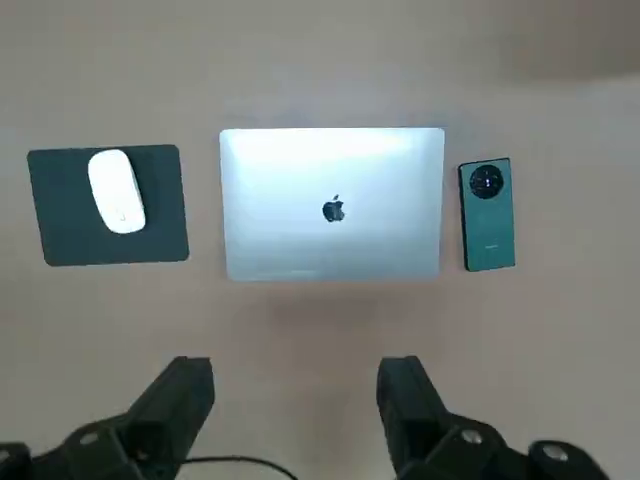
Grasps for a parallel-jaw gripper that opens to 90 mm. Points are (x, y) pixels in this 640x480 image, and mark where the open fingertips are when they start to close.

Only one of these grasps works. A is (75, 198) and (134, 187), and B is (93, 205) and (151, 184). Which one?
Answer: B

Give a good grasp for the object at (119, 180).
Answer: [[92, 201], [150, 184]]

